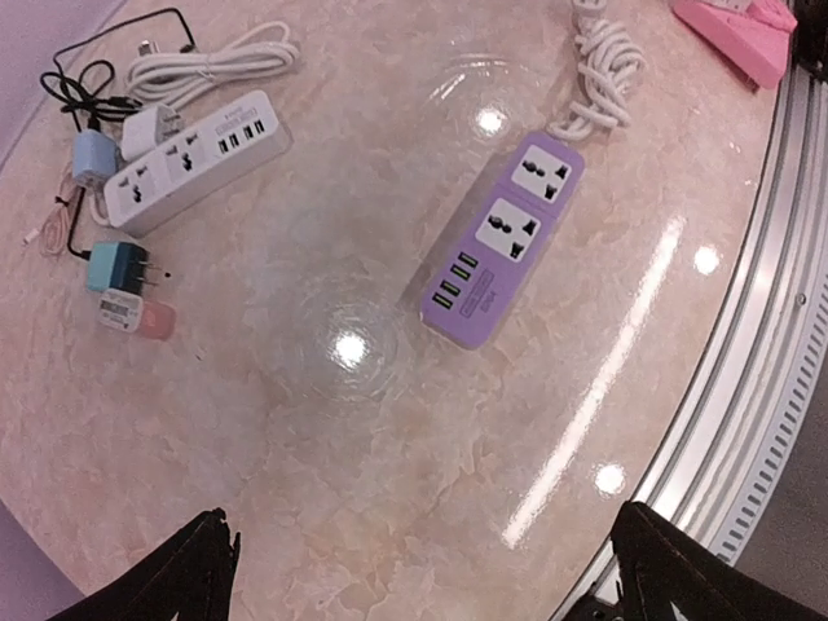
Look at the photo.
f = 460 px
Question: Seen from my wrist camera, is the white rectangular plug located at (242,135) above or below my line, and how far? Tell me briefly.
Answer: A correction of 7.0 cm up.

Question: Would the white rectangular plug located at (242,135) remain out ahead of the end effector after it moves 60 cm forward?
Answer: no

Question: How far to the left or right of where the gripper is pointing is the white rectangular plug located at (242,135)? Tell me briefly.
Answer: Looks like 13.0 cm left.

